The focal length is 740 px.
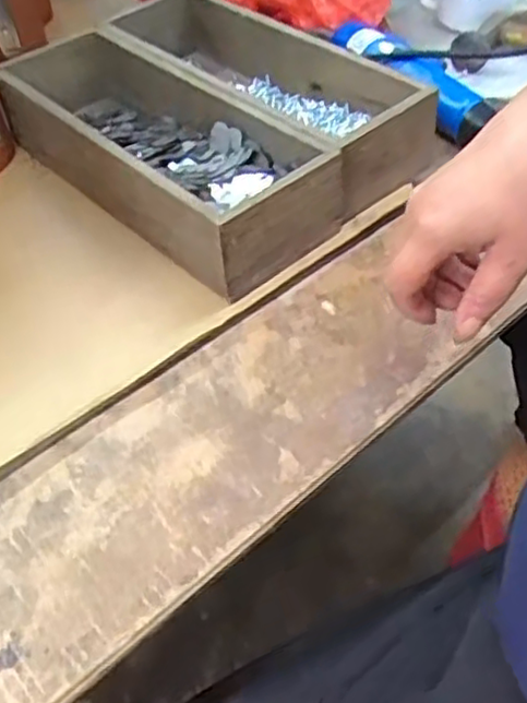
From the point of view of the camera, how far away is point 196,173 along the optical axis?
51.6 centimetres

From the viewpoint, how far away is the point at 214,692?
22.00 inches

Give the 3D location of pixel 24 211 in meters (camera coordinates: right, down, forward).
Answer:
(-0.179, -0.105, 0.560)

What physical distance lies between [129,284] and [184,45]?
0.292 m

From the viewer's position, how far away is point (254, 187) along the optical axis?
494 mm

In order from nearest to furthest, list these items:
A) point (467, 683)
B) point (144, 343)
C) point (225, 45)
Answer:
point (467, 683), point (144, 343), point (225, 45)

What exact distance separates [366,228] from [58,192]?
0.241 m

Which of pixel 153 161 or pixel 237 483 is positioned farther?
pixel 153 161

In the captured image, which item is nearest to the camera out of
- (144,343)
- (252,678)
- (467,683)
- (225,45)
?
(467,683)

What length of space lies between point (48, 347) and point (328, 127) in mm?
273

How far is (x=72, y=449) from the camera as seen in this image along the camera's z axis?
41.9 cm

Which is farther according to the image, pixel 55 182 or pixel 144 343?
pixel 55 182

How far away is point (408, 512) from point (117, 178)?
791 millimetres

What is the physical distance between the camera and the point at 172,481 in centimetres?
39.5

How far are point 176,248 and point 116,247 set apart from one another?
5.0 cm

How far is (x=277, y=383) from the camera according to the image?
0.438 meters

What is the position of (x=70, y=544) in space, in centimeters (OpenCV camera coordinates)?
(-9.6, 9.6, 37.5)

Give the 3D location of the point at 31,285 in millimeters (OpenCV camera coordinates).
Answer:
(-156, -44, 501)

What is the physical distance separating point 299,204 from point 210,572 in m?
0.229

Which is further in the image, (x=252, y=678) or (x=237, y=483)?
(x=252, y=678)

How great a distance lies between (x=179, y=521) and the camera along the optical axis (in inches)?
14.91

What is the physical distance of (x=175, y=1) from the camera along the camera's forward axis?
2.110 ft

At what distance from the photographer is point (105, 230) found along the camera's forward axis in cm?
53.2
